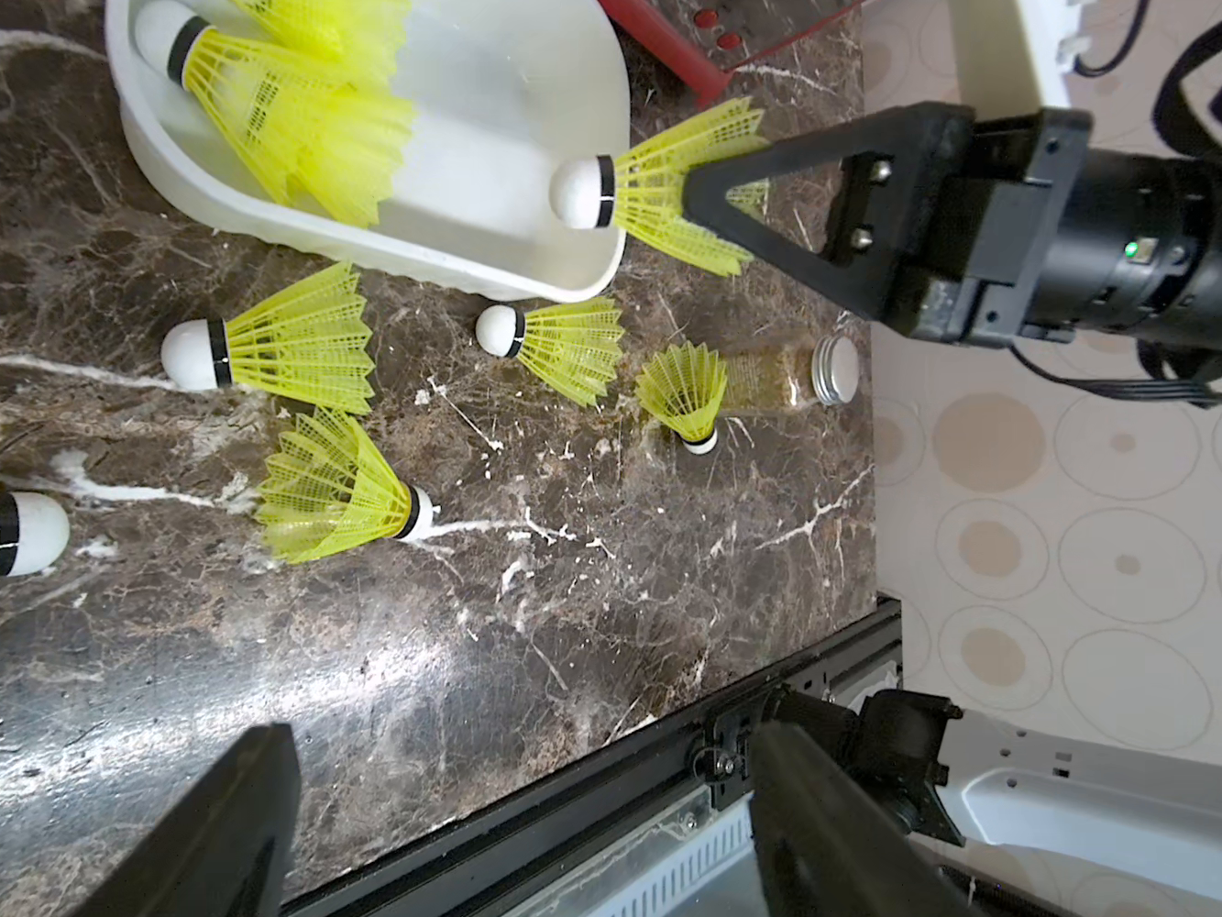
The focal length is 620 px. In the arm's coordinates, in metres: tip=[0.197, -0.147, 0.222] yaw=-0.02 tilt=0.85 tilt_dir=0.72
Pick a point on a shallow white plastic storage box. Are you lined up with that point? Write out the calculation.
Shallow white plastic storage box: at (513, 51)
Going straight down, the gripper lands at: (192, 560)
Gap right in the image ≈ 0.165 m
Gap up in the image ≈ 0.267 m
Image right, in the arm's axes = (cos(yaw), sin(yaw)) = (cos(-0.02), sin(-0.02)) = (1.000, -0.020)
Image up, in the arm's axes = (-sin(yaw), cos(yaw)) = (0.020, 1.000)
Move = gap right × image right + gap up × image up = 0.165 × (1.000, -0.020) + 0.267 × (0.020, 1.000) = (0.170, 0.264) m
Goal = tip + move = (0.197, -0.147) + (0.170, 0.264) = (0.367, 0.117) m
Length of the move = √(0.170² + 0.264²) = 0.314 m
Lined up (within 0.02 m)? 0.314 ≥ 0.02, so no
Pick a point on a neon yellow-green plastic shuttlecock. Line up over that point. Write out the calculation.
Neon yellow-green plastic shuttlecock: at (685, 372)
Going straight down, the gripper lands at: (192, 560)
Gap right in the image ≈ 0.311 m
Gap up in the image ≈ 0.093 m
Image right, in the arm's axes = (cos(yaw), sin(yaw)) = (cos(-0.02), sin(-0.02)) = (1.000, -0.020)
Image up, in the arm's axes = (-sin(yaw), cos(yaw)) = (0.020, 1.000)
Move = gap right × image right + gap up × image up = 0.311 × (1.000, -0.020) + 0.093 × (0.020, 1.000) = (0.313, 0.087) m
Goal = tip + move = (0.197, -0.147) + (0.313, 0.087) = (0.510, -0.060) m
Length of the move = √(0.313² + 0.087²) = 0.325 m
Lined up before moving (within 0.02 m)? 0.325 ≥ 0.02, so no
